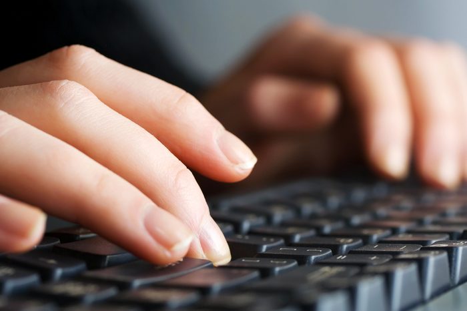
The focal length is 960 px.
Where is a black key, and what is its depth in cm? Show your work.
Location: (145, 272)
Endpoints: (85, 276), (211, 264)
Apparent size = √((211 − 85)² + (276 − 264)²) = 127 px
Physical size ≈ 2.6 cm
Distance = focal length × physical size ÷ apparent size = 960 × 2.6 ÷ 127 = 19.7 cm
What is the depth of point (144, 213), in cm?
20.9
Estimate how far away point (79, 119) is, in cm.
22.9
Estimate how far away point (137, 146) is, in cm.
22.8
